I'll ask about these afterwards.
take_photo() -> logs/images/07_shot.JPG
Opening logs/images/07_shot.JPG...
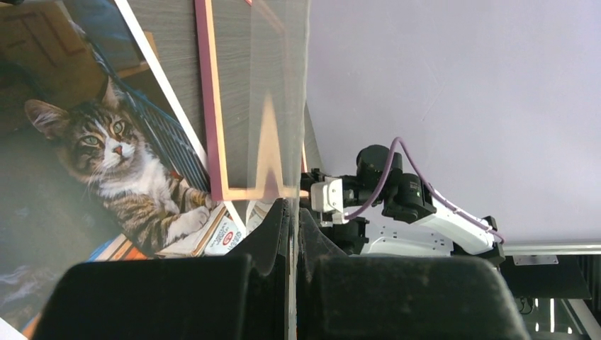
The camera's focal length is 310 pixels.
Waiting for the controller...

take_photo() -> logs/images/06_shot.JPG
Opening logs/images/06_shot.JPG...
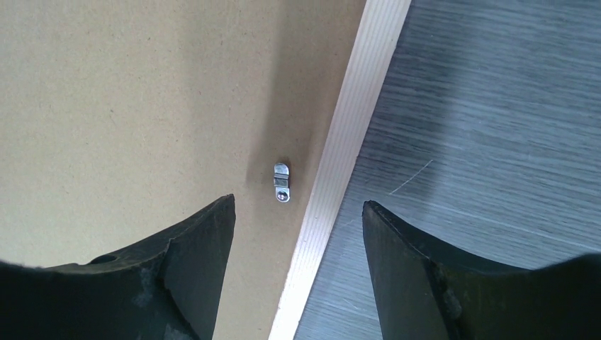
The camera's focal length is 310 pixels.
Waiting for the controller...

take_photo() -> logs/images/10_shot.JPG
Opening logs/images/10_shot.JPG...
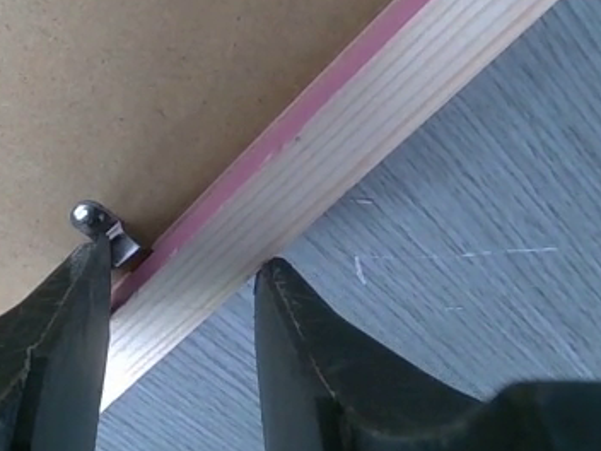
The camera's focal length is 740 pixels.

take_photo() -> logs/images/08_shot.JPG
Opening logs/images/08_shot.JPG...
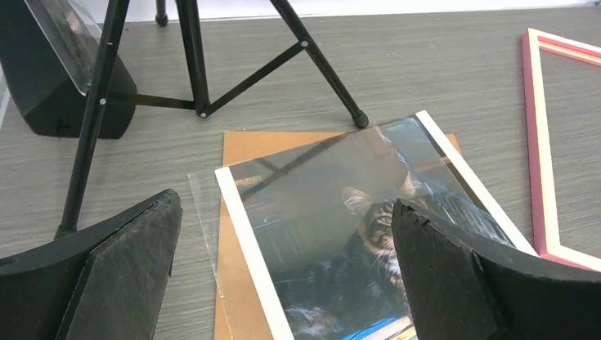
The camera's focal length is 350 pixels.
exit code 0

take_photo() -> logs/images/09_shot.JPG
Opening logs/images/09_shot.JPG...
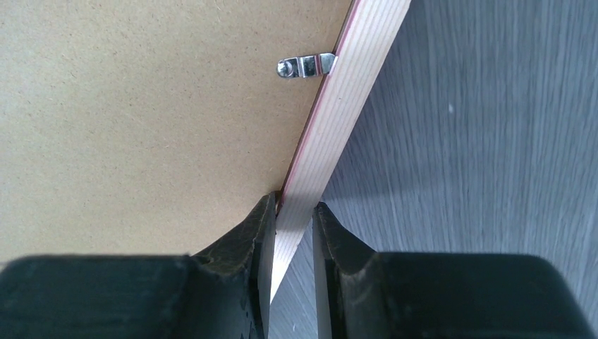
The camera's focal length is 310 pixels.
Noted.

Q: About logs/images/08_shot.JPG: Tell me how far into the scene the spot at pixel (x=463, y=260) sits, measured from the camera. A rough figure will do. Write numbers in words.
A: Nine centimetres
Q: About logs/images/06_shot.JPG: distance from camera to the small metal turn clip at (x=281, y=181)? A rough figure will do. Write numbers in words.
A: Seventeen centimetres
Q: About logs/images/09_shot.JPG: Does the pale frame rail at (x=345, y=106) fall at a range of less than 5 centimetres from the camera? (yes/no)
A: No
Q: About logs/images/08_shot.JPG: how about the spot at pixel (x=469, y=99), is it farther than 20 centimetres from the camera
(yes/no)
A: Yes
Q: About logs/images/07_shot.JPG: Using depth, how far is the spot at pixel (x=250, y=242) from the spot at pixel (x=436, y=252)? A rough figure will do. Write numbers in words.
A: Sixty-five centimetres
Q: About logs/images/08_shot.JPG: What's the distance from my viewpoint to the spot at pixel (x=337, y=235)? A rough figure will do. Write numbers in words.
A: Thirty-eight centimetres
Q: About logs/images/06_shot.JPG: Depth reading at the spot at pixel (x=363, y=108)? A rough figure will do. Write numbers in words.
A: Fourteen centimetres
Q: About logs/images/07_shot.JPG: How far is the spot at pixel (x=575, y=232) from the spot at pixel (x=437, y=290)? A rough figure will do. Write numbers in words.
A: One hundred thirteen centimetres
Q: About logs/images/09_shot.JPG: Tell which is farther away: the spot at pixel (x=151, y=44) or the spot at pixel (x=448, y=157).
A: The spot at pixel (x=448, y=157)
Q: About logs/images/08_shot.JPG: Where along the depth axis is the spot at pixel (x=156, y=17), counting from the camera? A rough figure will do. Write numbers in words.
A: Fifty-four centimetres
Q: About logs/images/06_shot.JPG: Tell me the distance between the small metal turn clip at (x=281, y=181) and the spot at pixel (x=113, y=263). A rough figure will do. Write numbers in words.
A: Eleven centimetres
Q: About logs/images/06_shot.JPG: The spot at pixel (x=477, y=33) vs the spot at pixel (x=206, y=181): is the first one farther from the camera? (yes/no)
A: No
